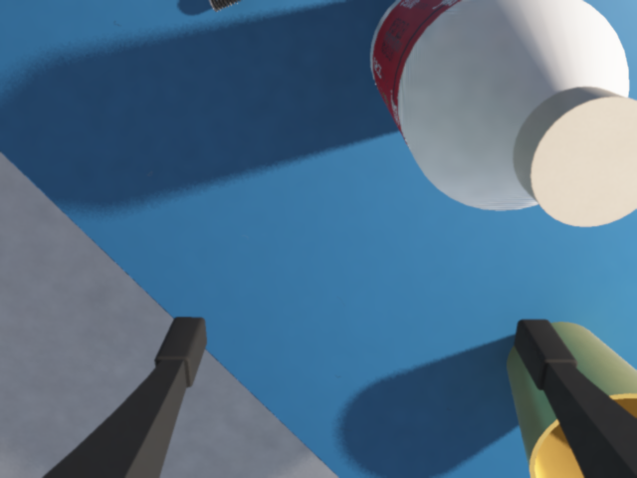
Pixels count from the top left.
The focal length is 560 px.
Input: How far is the bottle from where the fingertips are? I need it in centimeters.
Output: 7.1
Input: Looking at the image, does the cup sit to the right of the end effector?
Output: Yes
Input: Is the surface at (464, 4) to the gripper's left or to its right?
Output: right
